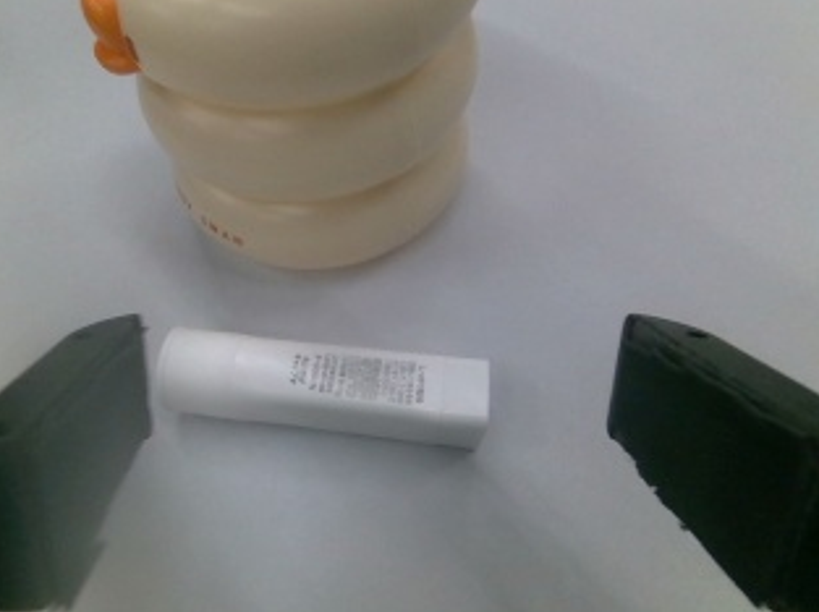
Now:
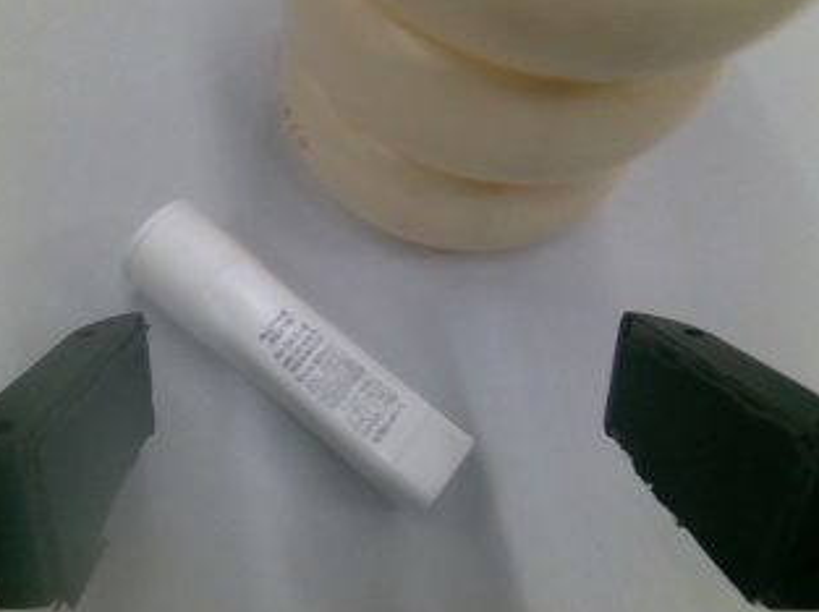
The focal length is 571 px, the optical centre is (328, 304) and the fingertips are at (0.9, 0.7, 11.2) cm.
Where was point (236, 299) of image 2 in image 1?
[258, 368]
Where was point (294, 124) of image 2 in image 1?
[224, 232]
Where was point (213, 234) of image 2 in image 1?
[212, 338]
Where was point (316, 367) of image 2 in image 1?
[345, 378]
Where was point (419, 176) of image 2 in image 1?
[331, 210]
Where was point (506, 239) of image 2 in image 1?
[420, 221]
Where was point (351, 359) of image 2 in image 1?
[366, 358]
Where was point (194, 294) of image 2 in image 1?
[225, 382]
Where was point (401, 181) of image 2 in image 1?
[320, 223]
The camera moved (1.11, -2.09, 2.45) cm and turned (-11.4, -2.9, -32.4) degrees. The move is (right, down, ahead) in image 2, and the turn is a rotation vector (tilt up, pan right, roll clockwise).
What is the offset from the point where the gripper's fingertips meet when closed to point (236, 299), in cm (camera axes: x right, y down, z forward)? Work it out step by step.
Match in image 1: (258, 368)
Lens distortion: small
With the camera's turn undone = (258, 368) rotated by (11.4, 2.9, 32.4) degrees = (294, 220)
Parallax in y = 220 - 299 = -79 px
Pixels from centre = 220 - 304 = -84 px
Depth = (focal length × move down - pixels from centre × move ahead) / parallax = (571 × (-2.09) - (-84) × 2.45) / (-79) = (-1193.39 - (-205.8)) / (-79) = -987.59 / (-79) = 12.5 cm
Right of the camera = (x - centre x) × depth / focal length = (236 - 328) × 12.5 / 571 = -2.0 cm
Down from the camera = (y - centre y) × depth / focal length = (299 - 304) × 12.5 / 571 = -0.1 cm
From the fingertips = (right, down, depth) - fingertips = (-2.0, -0.1, 12.5) - (0.9, 0.7, 11.2) = (-2.9, -0.8, 1.3) cm
Is that point where the fingertips would close? maybe
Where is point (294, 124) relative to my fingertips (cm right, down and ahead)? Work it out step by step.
Match in image 1: (224, 232)
Lens distortion: small
With the camera's turn undone = (224, 232) rotated by (11.4, 2.9, 32.4) degrees = (337, 79)
Parallax in y = 79 - 124 = -45 px
Pixels from centre = 79 - 304 = -225 px
Depth = (focal length × move down - pixels from centre × move ahead) / parallax = (571 × (-2.09) - (-225) × 2.45) / (-45) = (-1193.39 - (-551.25)) / (-45) = -642.14 / (-45) = 14.3 cm
Right of the camera = (x - centre x) × depth / focal length = (294 - 328) × 14.3 / 571 = -0.9 cm
Down from the camera = (y - centre y) × depth / focal length = (124 - 304) × 14.3 / 571 = -4.5 cm
From the fingertips = (right, down, depth) - fingertips = (-0.9, -4.5, 14.3) - (0.9, 0.7, 11.2) = (-1.8, -5.2, 3.1) cm
Is that point where the fingertips would close? no
